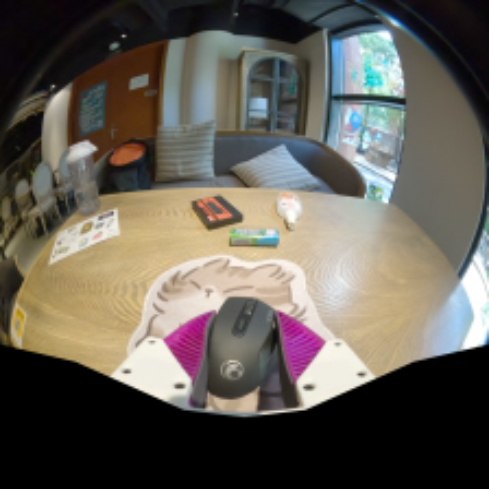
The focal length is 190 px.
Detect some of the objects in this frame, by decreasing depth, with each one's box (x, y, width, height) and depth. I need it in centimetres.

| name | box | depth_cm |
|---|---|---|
| gray sofa | [96, 131, 269, 68] | 117.1 |
| striped pillow | [231, 144, 88, 46] | 117.0 |
| striped pillow | [155, 120, 61, 61] | 116.6 |
| black backpack | [105, 140, 46, 52] | 103.6 |
| white plastic bottle | [277, 192, 24, 37] | 42.4 |
| black and orange box | [192, 196, 50, 33] | 40.7 |
| green toothpaste box | [229, 229, 50, 18] | 33.5 |
| cartoon cat mat | [111, 255, 262, 160] | 8.5 |

